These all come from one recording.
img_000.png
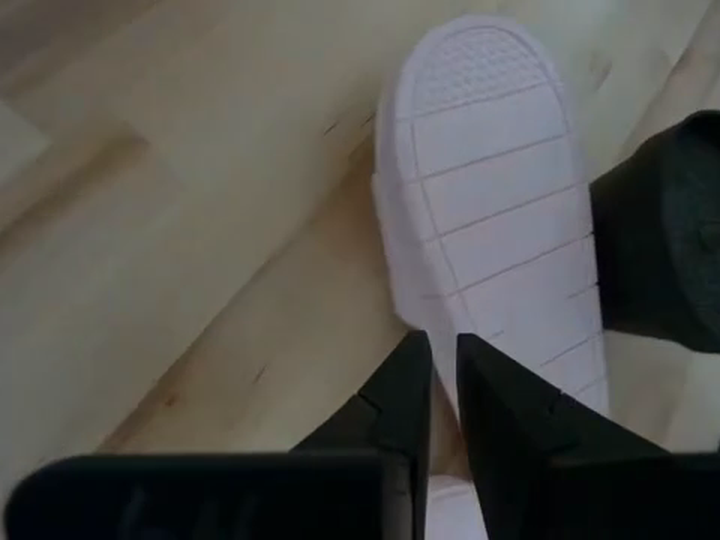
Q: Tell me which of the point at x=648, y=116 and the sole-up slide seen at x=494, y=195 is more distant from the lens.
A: the point at x=648, y=116
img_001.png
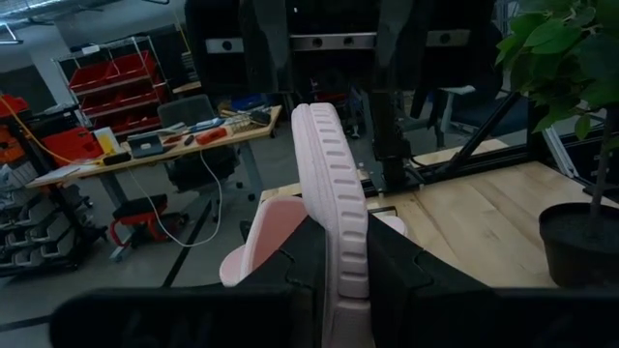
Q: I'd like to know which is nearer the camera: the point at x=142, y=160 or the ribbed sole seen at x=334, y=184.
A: the ribbed sole seen at x=334, y=184
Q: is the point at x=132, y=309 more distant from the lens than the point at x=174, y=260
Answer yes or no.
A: no
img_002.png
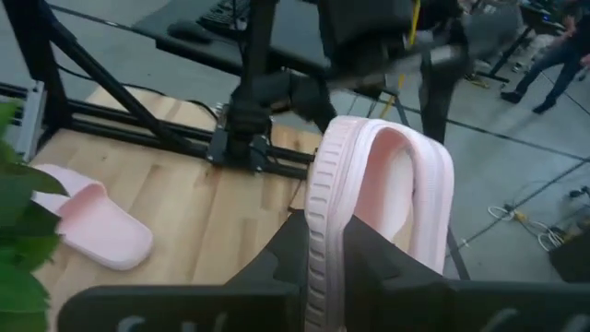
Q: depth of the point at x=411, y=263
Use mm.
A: 66 mm
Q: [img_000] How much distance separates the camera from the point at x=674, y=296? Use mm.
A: 204 mm
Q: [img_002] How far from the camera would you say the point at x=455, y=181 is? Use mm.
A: 2442 mm
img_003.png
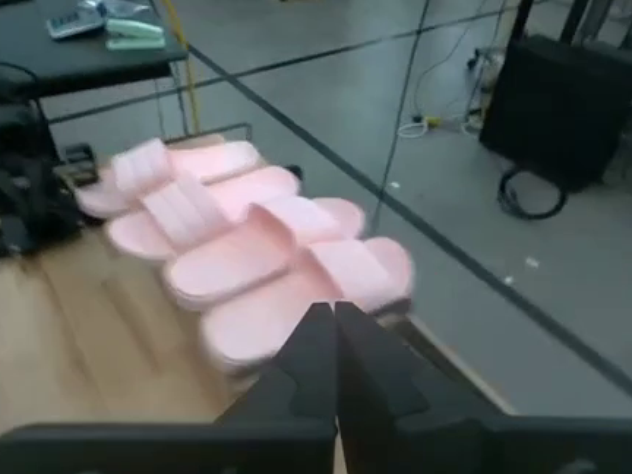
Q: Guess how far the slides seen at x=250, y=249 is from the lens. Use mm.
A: 547 mm
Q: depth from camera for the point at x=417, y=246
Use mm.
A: 2094 mm
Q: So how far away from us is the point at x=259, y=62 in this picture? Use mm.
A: 3448 mm
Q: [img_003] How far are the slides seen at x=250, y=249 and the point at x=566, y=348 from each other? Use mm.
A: 1583 mm
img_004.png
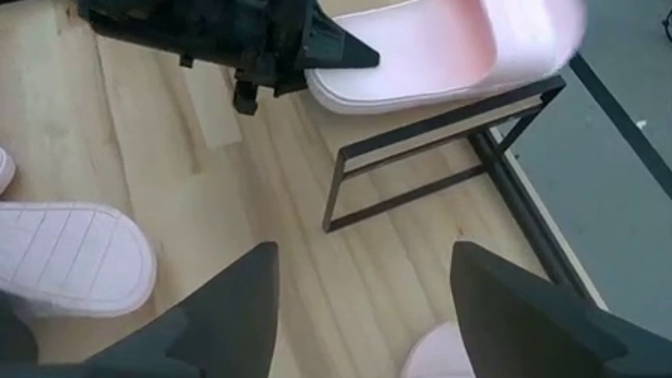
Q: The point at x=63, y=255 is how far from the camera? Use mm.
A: 417 mm
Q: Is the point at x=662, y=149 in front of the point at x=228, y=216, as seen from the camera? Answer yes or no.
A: no
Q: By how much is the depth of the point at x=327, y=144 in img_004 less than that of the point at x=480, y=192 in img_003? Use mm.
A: 2033 mm
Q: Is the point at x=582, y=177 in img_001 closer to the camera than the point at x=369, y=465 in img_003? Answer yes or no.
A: no
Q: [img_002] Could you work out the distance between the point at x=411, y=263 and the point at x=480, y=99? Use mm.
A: 4457 mm
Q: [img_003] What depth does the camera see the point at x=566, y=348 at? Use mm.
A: 1736 mm
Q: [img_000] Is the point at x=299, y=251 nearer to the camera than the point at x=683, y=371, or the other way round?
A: the point at x=299, y=251
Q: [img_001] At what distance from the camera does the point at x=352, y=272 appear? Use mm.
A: 85 mm
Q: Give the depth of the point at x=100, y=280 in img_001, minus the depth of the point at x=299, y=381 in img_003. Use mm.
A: 2284 mm
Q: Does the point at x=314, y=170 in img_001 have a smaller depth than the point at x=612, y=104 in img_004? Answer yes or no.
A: yes
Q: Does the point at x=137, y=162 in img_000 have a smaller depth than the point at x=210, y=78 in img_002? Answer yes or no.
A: yes
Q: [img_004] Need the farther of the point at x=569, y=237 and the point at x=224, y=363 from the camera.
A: the point at x=569, y=237
